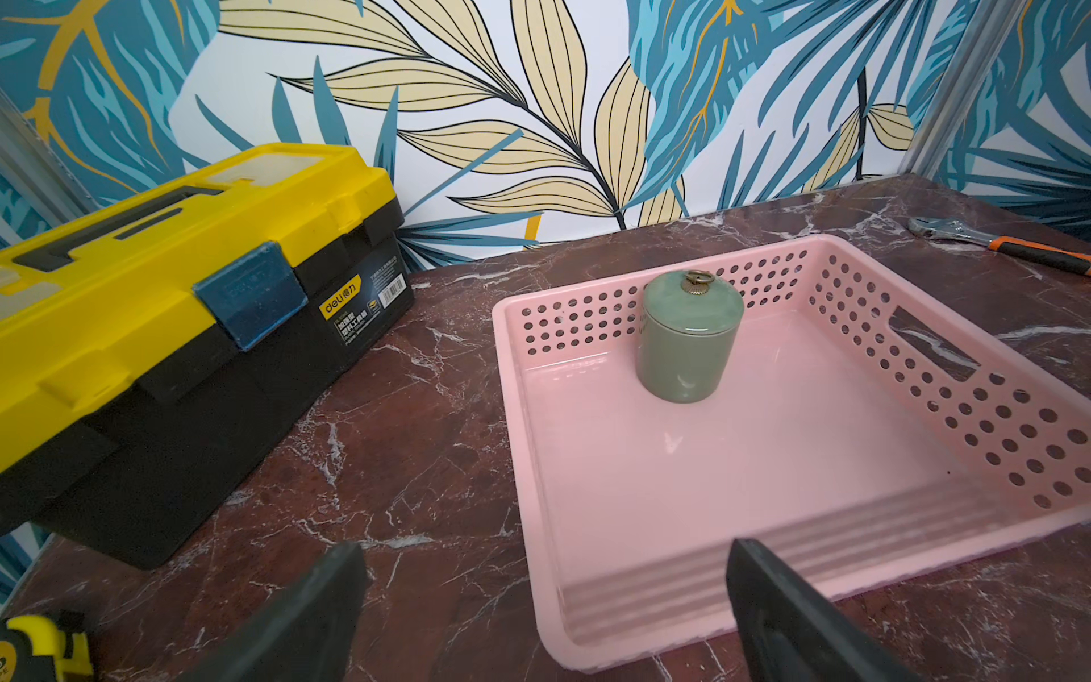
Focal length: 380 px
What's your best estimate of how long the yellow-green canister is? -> About 11.0 cm
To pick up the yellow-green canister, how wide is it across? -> About 7.5 cm
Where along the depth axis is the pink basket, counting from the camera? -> About 30.5 cm
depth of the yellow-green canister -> About 29.9 cm
